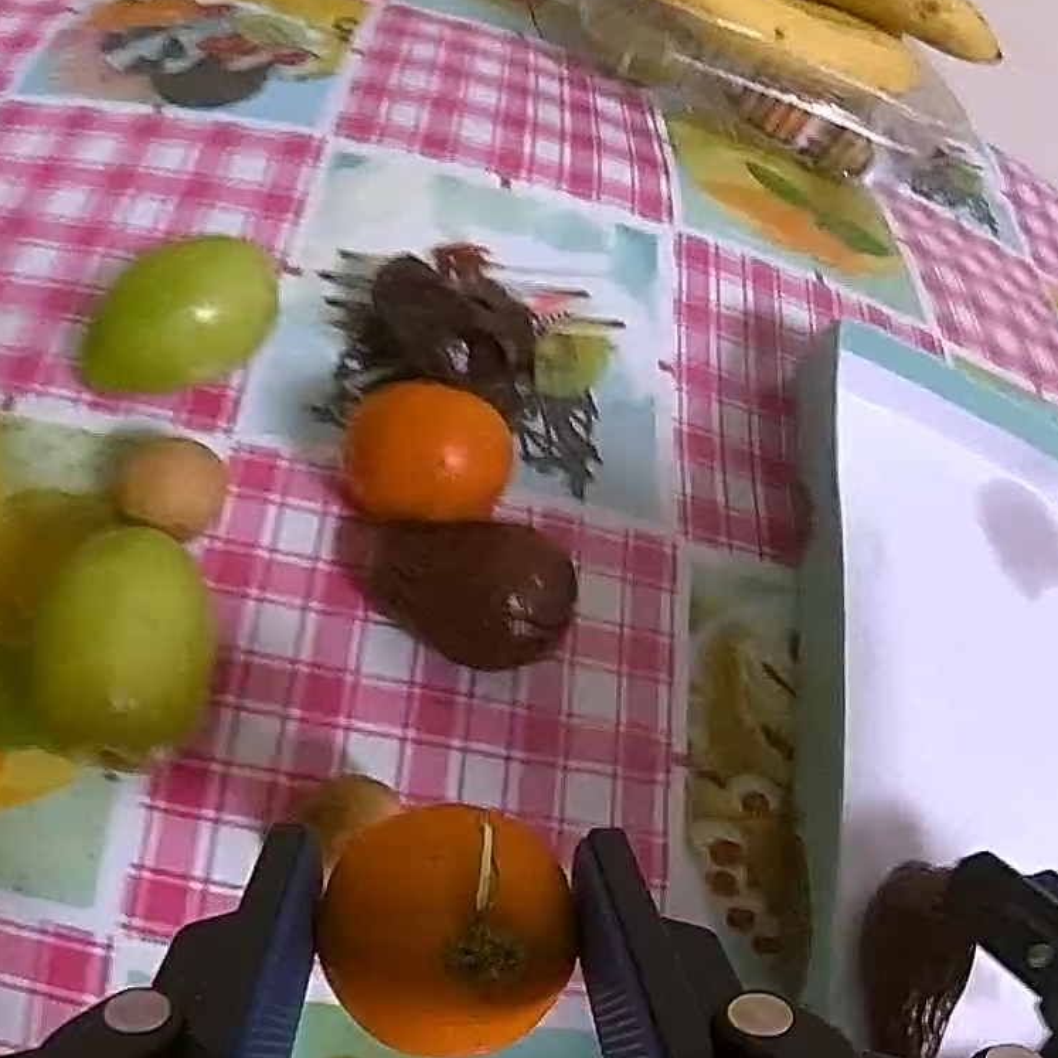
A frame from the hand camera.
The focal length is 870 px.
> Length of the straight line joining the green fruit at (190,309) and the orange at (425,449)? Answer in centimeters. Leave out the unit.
6.6
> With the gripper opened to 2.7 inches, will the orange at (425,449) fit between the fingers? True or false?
true
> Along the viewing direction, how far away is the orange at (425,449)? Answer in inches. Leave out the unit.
7.3
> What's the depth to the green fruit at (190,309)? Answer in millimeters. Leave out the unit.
188
